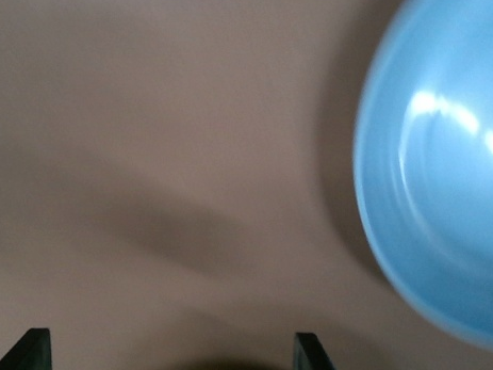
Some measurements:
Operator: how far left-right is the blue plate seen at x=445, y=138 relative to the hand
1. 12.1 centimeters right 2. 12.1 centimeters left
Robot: 1
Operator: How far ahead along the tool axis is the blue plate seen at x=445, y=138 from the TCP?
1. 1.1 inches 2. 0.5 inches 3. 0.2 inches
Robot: 1
